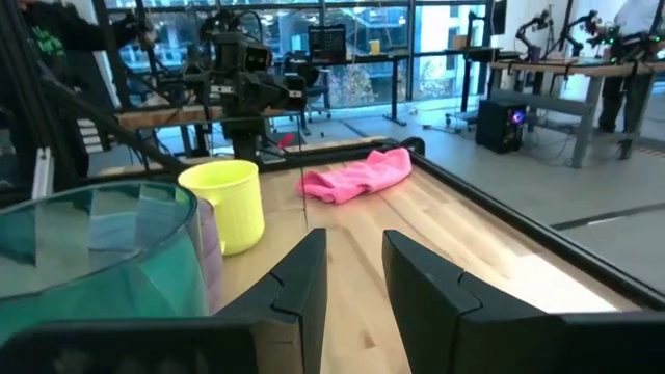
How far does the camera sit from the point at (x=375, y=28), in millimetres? Estimated at 3726 millimetres.
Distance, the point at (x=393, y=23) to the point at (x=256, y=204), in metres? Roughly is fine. They're about 3.90 metres apart.
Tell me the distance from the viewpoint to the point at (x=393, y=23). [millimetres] About 3738 millimetres.
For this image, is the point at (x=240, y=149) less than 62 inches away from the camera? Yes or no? yes
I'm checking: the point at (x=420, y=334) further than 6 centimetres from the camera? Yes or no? yes
